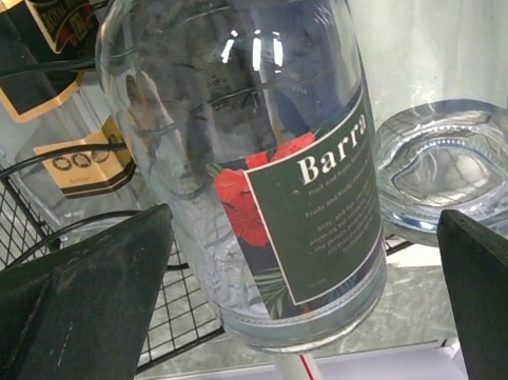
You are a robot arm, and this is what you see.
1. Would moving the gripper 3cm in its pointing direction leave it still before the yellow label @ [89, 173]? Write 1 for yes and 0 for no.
1
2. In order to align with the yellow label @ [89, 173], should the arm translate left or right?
Left.
